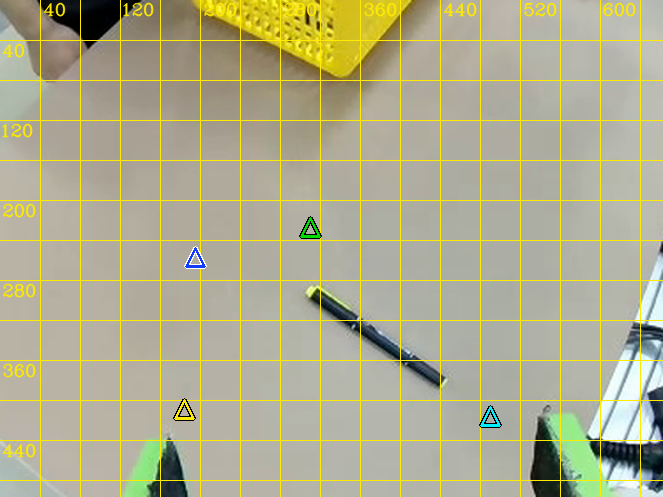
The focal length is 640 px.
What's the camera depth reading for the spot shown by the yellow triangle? 47.5 cm
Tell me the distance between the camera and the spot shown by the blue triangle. 52.8 cm
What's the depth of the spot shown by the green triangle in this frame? 54.8 cm
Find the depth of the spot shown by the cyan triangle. 49.2 cm
